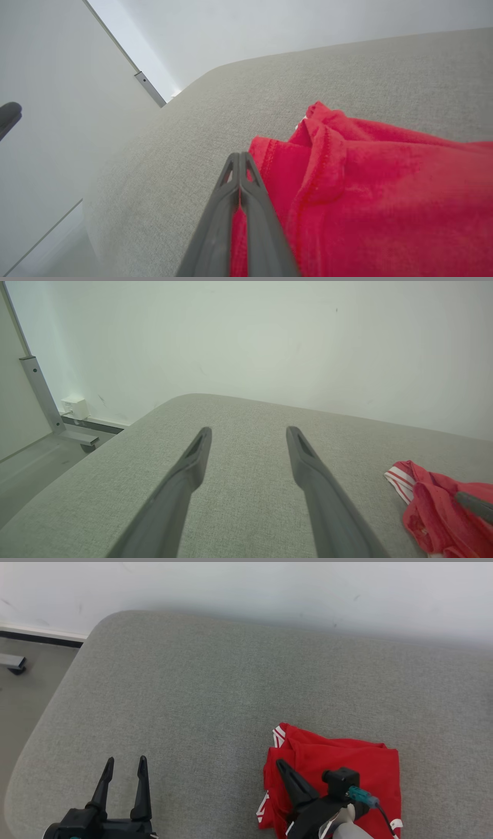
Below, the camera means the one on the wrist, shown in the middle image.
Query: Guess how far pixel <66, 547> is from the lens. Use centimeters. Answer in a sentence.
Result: From the viewpoint of this photo, pixel <66, 547> is 17 centimeters away.
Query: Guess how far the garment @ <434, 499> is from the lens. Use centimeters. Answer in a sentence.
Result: From the viewpoint of this photo, the garment @ <434, 499> is 19 centimeters away.
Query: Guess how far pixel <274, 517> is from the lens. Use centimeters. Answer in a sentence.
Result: From the viewpoint of this photo, pixel <274, 517> is 21 centimeters away.
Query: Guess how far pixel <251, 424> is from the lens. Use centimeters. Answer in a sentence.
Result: From the viewpoint of this photo, pixel <251, 424> is 38 centimeters away.
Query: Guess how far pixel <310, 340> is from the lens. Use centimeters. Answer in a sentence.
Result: From the viewpoint of this photo, pixel <310, 340> is 56 centimeters away.
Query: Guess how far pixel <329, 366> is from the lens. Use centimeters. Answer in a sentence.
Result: From the viewpoint of this photo, pixel <329, 366> is 58 centimeters away.
